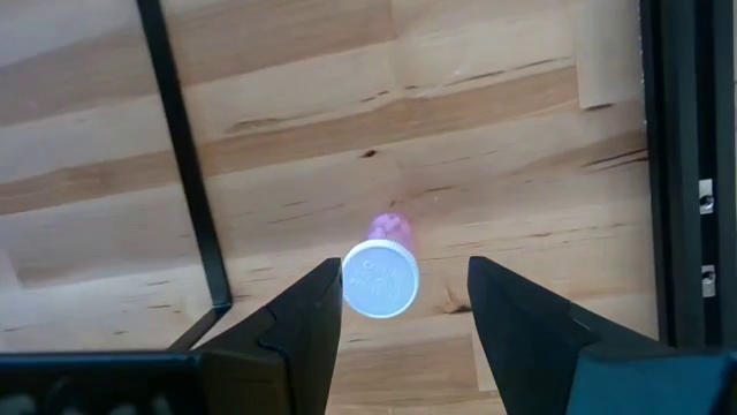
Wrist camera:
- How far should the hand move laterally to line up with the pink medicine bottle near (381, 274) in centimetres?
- 0.9 cm left
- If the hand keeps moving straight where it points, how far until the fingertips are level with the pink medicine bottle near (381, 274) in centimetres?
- 1.1 cm
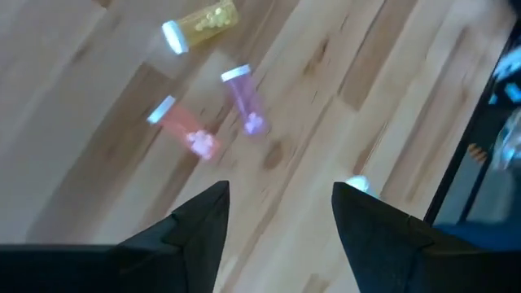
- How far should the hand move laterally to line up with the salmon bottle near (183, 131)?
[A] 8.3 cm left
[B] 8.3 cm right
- A
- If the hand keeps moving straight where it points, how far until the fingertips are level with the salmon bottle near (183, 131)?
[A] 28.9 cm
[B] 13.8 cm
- B
